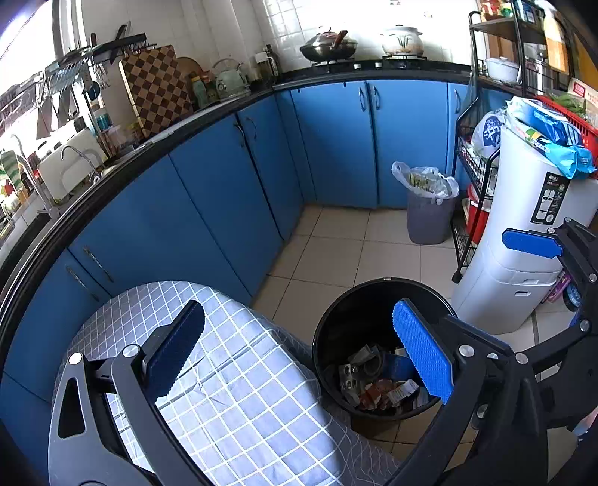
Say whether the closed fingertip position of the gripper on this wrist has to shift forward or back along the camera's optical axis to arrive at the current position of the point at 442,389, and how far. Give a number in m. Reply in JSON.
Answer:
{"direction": "back", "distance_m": 0.076}

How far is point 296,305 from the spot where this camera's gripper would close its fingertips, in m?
0.885

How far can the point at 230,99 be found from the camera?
1.052 metres

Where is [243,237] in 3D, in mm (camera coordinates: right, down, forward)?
(-221, -15, 917)

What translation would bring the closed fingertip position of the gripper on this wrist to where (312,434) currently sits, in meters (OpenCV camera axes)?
(0.014, 0.149, 0.031)

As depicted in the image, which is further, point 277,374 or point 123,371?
point 277,374

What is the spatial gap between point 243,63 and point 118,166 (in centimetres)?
110.0

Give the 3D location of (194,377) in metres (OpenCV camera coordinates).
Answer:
(-0.127, 0.168, 0.226)

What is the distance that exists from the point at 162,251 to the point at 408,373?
26.76 inches

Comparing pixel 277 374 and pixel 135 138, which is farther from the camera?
pixel 135 138

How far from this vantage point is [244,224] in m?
0.909

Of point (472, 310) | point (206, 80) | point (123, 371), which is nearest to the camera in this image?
point (123, 371)

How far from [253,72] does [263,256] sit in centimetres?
114.8

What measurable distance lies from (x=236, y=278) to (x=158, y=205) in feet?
1.472

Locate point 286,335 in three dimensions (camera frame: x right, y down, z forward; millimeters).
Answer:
(-17, 133, 307)

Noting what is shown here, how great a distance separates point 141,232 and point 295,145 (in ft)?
3.069

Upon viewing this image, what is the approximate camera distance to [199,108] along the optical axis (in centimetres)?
114.1

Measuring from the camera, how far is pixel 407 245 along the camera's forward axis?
1078 millimetres

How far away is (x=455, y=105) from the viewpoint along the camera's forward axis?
2.351 feet

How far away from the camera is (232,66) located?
1.035 metres

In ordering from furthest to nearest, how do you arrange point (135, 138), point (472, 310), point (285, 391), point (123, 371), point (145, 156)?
point (135, 138)
point (472, 310)
point (145, 156)
point (285, 391)
point (123, 371)

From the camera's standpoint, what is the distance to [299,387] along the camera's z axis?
202 millimetres

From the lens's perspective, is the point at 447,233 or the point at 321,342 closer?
the point at 321,342

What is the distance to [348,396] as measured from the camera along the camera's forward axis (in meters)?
0.396

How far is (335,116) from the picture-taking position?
0.991 metres

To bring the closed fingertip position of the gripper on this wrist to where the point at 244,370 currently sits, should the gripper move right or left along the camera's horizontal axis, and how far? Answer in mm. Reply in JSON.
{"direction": "left", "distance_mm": 61}

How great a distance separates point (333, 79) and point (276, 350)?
3.523 ft
